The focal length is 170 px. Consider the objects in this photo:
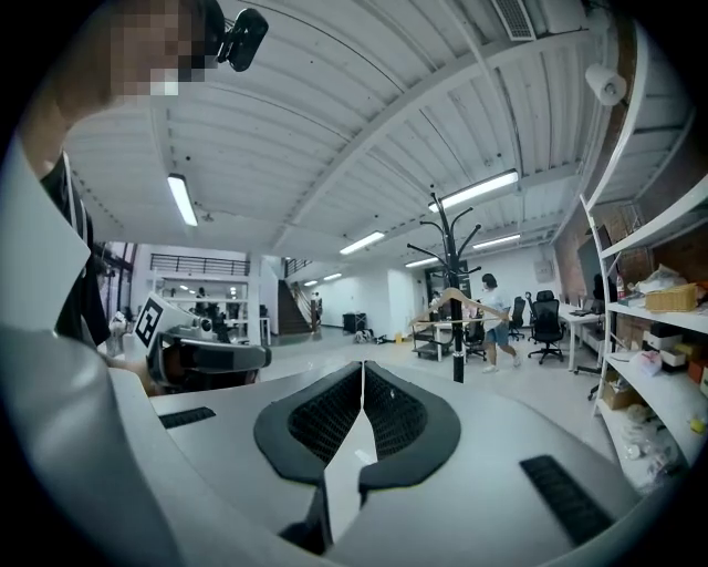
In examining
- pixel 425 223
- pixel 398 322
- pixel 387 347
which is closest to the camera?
pixel 425 223

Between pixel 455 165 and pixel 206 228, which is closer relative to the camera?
pixel 455 165

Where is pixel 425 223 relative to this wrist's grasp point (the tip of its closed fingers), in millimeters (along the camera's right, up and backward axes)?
(393, 396, -793)

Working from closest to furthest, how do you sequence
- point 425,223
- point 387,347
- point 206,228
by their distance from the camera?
point 425,223, point 206,228, point 387,347

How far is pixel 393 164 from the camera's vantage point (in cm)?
178.1

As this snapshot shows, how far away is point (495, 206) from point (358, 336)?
505.8 centimetres

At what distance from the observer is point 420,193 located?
7.710 feet

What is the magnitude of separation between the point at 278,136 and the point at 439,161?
185.7 cm

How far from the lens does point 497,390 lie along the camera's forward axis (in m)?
1.551

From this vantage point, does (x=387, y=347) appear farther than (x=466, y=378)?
Yes

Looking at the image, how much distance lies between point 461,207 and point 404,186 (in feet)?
3.691

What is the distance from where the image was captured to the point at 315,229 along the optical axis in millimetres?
3454

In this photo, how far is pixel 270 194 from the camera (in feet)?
7.107

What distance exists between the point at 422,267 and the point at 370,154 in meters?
4.602

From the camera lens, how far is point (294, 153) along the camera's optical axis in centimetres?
152.6

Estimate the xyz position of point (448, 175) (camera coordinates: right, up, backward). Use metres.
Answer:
(1.240, 1.474, -1.909)

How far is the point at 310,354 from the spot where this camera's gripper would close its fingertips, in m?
4.475

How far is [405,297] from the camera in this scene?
5.354 meters

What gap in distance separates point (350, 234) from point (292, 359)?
325.7 cm

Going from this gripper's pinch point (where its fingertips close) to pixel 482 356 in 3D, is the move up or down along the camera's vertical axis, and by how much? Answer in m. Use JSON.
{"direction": "down", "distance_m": 1.400}

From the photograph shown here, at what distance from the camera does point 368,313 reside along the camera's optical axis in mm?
5496

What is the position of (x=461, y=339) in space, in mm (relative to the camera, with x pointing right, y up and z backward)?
(474, -262, -675)

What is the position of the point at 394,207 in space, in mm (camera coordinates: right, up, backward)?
(634, 1325, -2780)

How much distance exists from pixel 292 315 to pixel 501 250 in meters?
7.446

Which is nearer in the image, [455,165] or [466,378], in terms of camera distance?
[455,165]

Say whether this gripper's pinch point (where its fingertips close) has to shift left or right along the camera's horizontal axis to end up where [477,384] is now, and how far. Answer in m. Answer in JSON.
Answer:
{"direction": "right", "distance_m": 1.675}

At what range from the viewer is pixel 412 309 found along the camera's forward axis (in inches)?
212.42
